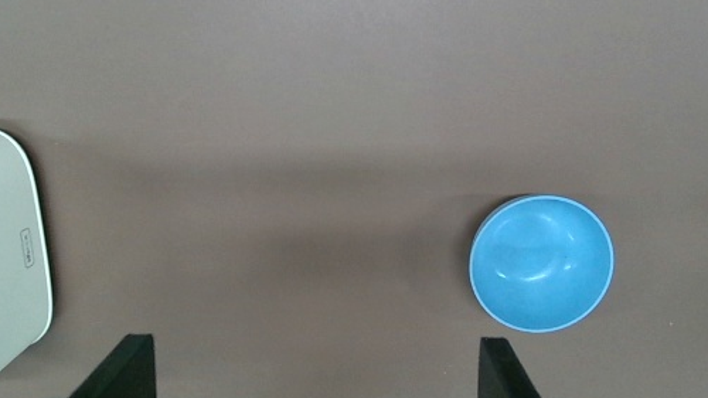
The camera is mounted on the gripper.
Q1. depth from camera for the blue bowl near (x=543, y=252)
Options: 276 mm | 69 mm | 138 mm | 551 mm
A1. 551 mm

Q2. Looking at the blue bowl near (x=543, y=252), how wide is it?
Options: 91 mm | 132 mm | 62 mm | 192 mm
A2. 132 mm

